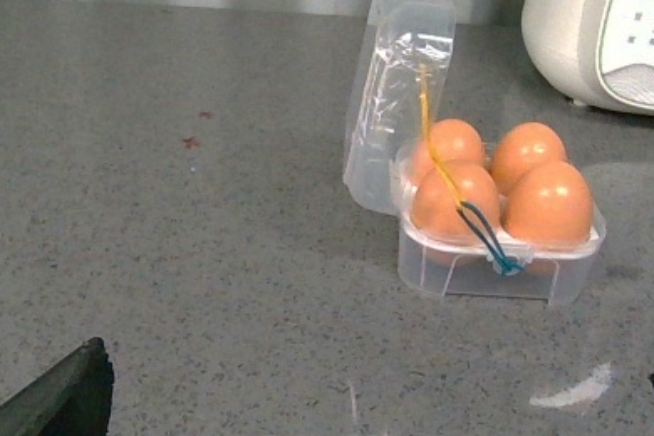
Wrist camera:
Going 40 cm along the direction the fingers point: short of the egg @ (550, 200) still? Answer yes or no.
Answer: no
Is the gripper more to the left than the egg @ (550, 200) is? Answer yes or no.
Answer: yes
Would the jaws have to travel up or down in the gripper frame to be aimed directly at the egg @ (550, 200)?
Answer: down
